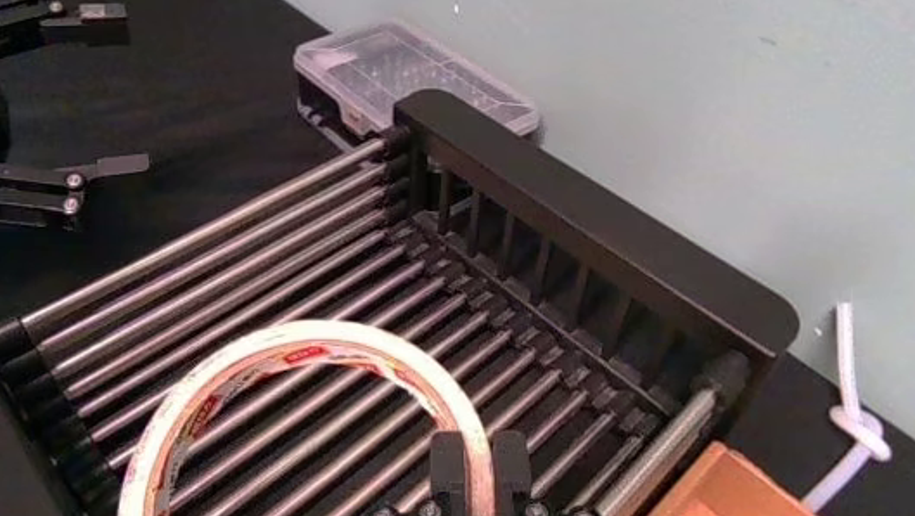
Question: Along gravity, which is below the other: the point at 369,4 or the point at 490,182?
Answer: point at 369,4

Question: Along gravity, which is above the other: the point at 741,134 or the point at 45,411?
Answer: point at 741,134

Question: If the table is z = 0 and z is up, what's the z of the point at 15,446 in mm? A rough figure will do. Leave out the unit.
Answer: 82

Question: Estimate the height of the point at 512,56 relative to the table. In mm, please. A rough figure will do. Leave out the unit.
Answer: 57

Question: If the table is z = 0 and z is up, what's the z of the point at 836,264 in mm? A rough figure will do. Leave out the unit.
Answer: 43

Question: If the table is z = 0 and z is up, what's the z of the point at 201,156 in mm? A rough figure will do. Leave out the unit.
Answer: 0

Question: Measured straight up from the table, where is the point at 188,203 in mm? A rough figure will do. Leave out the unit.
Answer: 0

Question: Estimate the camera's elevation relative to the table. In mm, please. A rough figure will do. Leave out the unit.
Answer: 273

